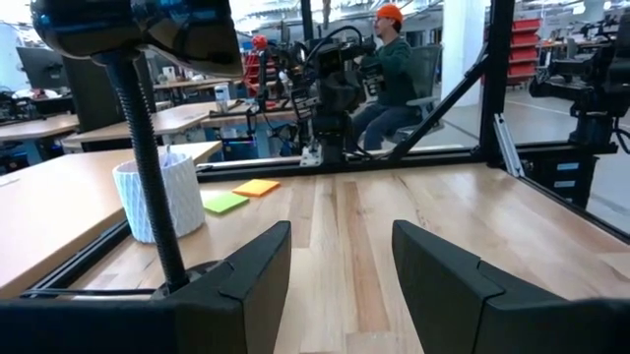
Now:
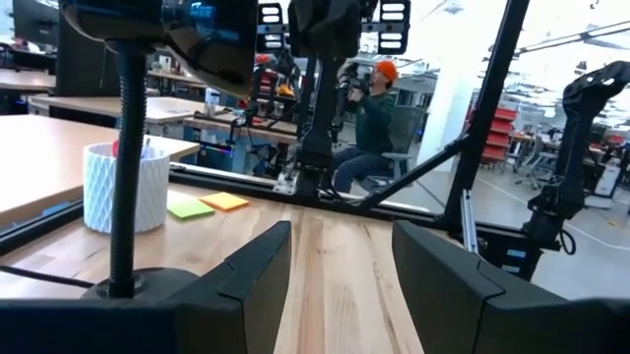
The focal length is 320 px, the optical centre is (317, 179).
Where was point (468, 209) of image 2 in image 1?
[504, 134]
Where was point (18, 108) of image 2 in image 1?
[55, 153]
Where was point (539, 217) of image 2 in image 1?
[587, 123]
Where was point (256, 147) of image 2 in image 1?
[276, 129]
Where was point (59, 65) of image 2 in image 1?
[76, 103]
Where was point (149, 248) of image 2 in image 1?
[196, 247]
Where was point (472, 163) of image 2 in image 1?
[498, 85]
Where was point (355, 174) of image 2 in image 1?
[385, 131]
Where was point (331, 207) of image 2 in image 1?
[361, 168]
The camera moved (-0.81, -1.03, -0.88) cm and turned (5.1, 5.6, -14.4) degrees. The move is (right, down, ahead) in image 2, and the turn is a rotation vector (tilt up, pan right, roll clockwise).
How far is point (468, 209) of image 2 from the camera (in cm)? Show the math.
Same point in image 1: (504, 134)
Lens distortion: small
Corrected for the turn = (504, 134) rotated by (-5.1, -5.6, 14.4) degrees = (466, 206)
Disparity in y = 206 - 209 = -3 px, too small to triangulate
Depth by eye: about 73.1 cm
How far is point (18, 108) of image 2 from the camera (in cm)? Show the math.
Same point in image 1: (55, 153)
Lens distortion: small
Corrected for the turn = (55, 153) rotated by (-5.1, -5.6, 14.4) degrees = (15, 107)
Disparity in x = 15 - 18 = -3 px, too small to triangulate
Depth by eye: about 221.0 cm
